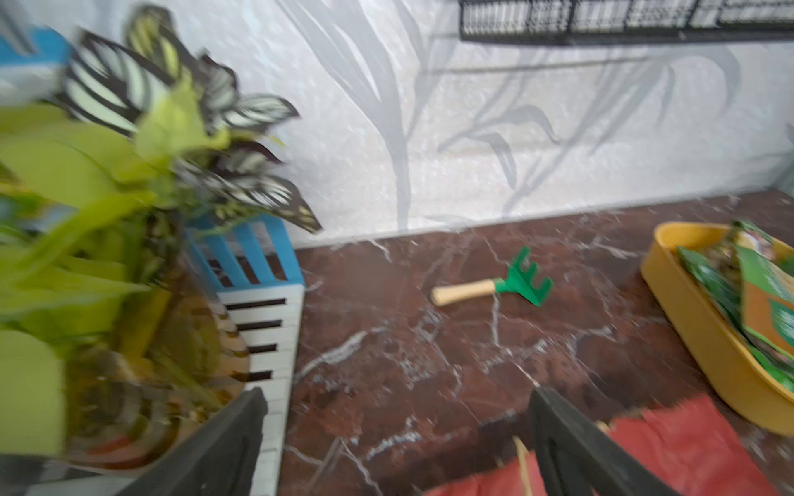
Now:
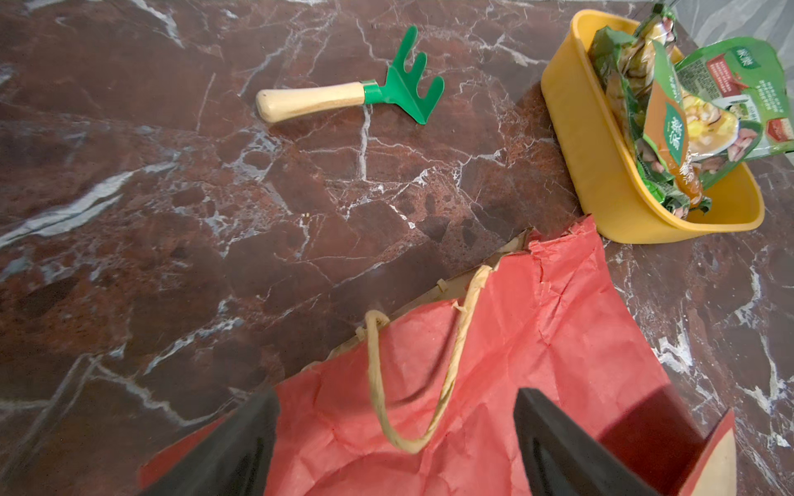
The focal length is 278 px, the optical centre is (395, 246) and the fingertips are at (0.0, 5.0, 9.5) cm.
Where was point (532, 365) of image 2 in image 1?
out of view
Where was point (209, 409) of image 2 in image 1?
out of view
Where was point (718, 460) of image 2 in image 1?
out of view
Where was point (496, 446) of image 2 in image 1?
out of view
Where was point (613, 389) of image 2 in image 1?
out of view
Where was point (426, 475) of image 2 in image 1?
out of view
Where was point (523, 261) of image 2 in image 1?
[640, 428]
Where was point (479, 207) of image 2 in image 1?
[595, 375]
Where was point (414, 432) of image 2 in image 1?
out of view
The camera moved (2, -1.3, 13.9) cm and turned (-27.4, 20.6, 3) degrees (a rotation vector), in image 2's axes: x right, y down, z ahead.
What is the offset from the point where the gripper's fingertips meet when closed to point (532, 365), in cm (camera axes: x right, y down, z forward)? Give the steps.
In image 1: out of view, so can't triangulate
Depth by eye ≈ 19.7 cm
Right of the camera ≈ 9.7 cm
Down from the camera ≈ 7.9 cm
From the fingertips = (right, down, depth) - fingertips = (9.7, 7.9, 19.7) - (0.0, 5.0, 9.5) = (9.7, 2.9, 10.2) cm
Would the fingertips close on that exact spot? no
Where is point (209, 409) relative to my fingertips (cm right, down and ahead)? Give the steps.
In image 1: out of view, so can't triangulate
Depth by eye ≈ 16.3 cm
Right of the camera ≈ -10.9 cm
Down from the camera ≈ 9.0 cm
From the fingertips = (right, down, depth) - fingertips = (-10.9, 9.0, 16.3) - (0.0, 5.0, 9.5) = (-10.9, 4.0, 6.8) cm
Would the fingertips close on that exact spot? no
